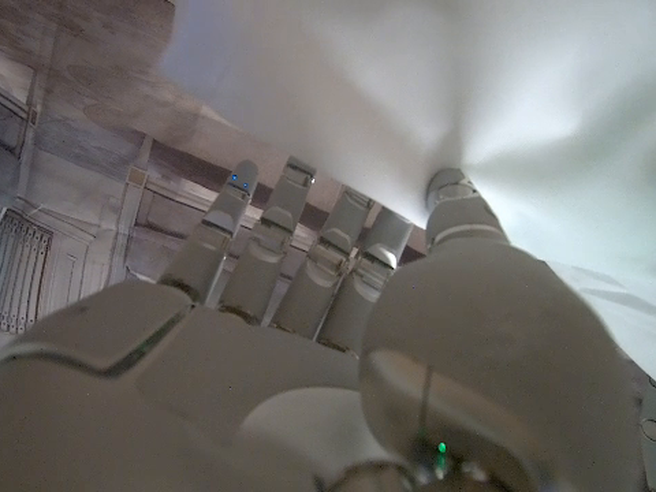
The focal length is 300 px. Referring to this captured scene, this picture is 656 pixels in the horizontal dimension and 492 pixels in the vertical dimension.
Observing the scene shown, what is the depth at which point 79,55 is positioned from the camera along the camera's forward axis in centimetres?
42.0

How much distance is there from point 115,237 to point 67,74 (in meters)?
0.227

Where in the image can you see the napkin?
[517, 123]

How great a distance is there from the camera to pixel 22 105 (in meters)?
0.429

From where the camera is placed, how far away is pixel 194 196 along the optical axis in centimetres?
45.5

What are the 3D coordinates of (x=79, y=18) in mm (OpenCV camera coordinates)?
(-354, -299, 414)

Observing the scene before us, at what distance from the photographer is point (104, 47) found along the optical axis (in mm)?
419

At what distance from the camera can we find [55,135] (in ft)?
1.420

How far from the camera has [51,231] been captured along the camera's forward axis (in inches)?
17.55

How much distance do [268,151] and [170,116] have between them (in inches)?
5.90

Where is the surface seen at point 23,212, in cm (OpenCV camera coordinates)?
(-48.6, -4.9, 44.7)

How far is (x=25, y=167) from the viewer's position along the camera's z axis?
1.445ft

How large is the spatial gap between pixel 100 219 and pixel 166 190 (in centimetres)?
11.3

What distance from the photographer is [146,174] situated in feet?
1.453

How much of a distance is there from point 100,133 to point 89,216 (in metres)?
0.118
